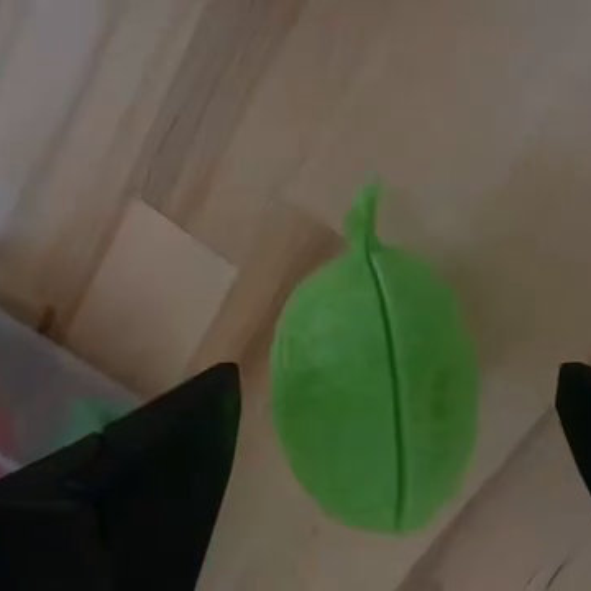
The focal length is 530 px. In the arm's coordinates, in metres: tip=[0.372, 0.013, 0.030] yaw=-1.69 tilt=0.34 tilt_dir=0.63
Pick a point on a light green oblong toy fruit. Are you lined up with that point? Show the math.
Light green oblong toy fruit: at (376, 403)
Where the gripper would land: (409, 385)
Error right in the picture ≈ -0.008 m
Error up in the picture ≈ -0.004 m
Picture right, in the arm's axes = (cos(yaw), sin(yaw)) = (cos(-1.69), sin(-1.69)) = (-0.119, -0.993)
Picture up, in the arm's axes = (-sin(yaw), cos(yaw)) = (0.993, -0.119)
Move = error right · picture right + error up · picture up = -0.008 · (-0.119, -0.993) + (-0.004) · (0.993, -0.119) = (-0.003, 0.008) m
New position = tip + move = (0.372, 0.013) + (-0.003, 0.008) = (0.369, 0.021) m
Length of the move = √((-0.003)² + 0.008²) = 0.009 m
Lined up (within 0.02 m)? 0.009 < 0.02, so yes
